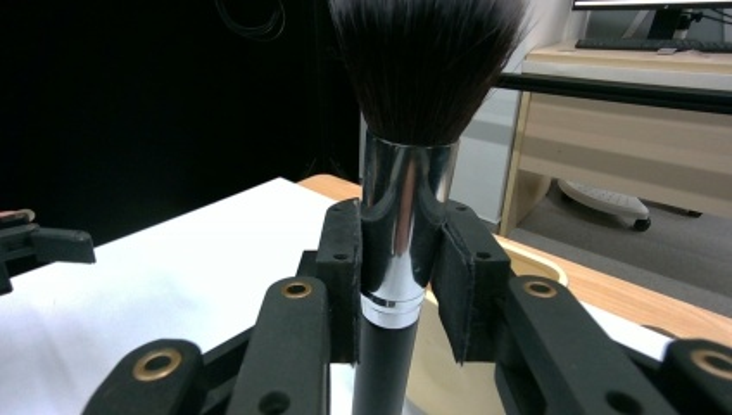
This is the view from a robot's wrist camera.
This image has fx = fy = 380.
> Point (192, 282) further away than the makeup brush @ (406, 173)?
Yes
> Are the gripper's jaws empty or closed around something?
Closed around something
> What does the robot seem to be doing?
It is holding a makeup brush in its gripper above a table.
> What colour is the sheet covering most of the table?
White
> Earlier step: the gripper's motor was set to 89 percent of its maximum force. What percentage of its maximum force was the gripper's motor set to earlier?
The gripper's motor was set to 89 percent of its maximum force.
